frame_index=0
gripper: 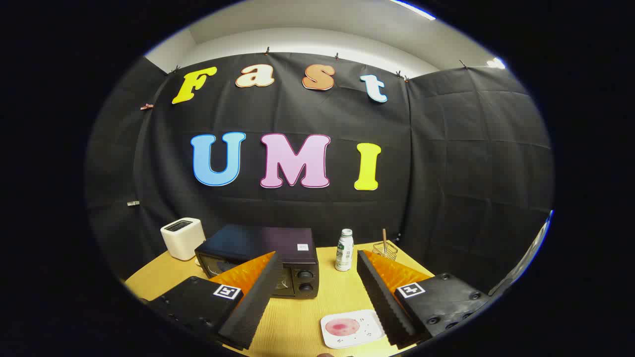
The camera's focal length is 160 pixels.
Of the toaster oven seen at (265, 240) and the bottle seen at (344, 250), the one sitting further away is the bottle.
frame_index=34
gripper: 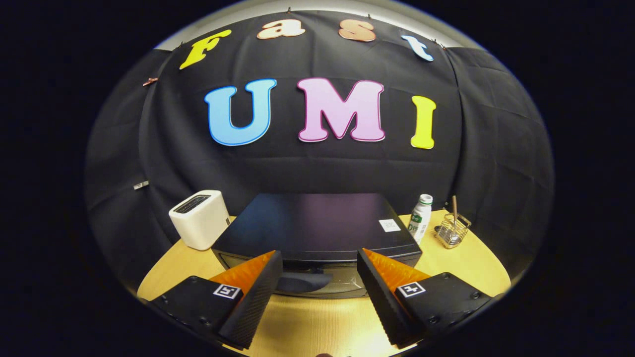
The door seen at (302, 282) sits 16.5 cm from the camera.
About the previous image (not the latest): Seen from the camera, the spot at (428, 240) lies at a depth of 87.0 cm.
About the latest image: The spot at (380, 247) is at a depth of 21.1 cm.
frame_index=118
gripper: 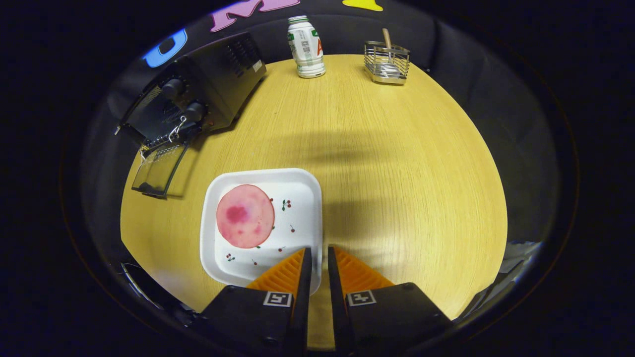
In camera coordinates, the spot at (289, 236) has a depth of 16.3 cm.
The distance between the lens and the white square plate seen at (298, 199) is 17.9 cm.
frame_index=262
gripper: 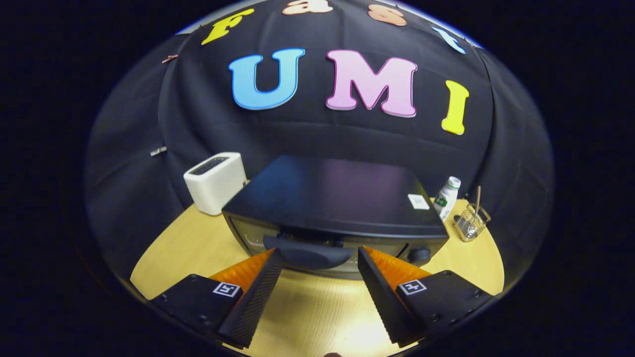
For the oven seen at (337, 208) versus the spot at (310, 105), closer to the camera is the oven seen at (337, 208).
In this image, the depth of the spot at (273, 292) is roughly 23.9 cm.
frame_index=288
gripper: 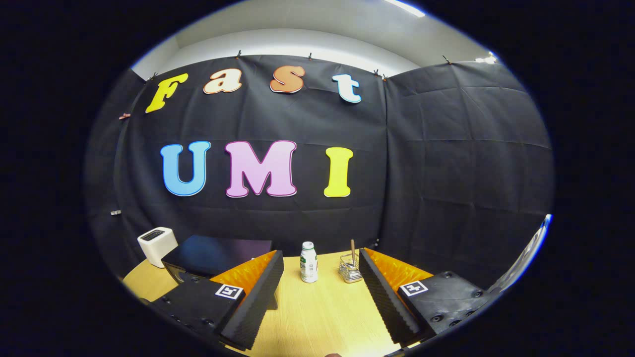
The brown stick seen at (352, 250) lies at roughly 59.6 cm from the camera.
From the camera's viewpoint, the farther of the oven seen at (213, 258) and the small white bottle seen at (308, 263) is the small white bottle.
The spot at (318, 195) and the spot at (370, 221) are 44.1 cm apart.
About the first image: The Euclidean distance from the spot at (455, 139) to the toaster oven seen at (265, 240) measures 118.2 cm.
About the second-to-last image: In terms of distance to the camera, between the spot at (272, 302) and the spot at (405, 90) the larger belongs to the spot at (405, 90).
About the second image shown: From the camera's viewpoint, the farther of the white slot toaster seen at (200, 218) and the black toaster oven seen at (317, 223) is the white slot toaster.
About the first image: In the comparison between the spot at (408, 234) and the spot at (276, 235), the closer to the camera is the spot at (276, 235).
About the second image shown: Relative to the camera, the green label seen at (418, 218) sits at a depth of 38.5 cm.
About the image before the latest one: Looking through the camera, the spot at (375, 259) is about 11.7 cm away.
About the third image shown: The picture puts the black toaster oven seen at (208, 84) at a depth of 14.8 cm.
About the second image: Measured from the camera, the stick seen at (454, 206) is 42.7 cm away.
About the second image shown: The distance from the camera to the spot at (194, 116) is 50.6 cm.
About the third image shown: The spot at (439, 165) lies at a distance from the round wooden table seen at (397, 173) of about 6.6 cm.
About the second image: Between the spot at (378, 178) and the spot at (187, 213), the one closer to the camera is the spot at (187, 213).
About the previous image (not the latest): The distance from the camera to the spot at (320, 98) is 57.2 cm.
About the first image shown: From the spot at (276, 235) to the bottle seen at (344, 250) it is 24.6 cm.
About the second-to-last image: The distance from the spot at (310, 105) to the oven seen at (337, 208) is 55.5 cm.
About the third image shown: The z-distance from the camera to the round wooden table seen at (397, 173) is 17.1 cm.
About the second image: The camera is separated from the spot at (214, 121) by 53.9 cm.
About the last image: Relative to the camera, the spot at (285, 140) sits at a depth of 83.8 cm.
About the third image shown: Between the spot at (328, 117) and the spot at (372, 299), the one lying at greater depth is the spot at (328, 117).
